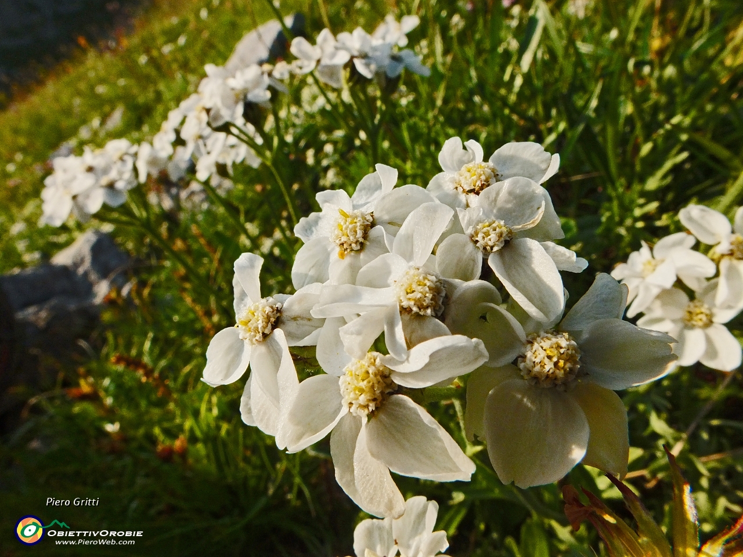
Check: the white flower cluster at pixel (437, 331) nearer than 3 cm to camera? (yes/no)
no
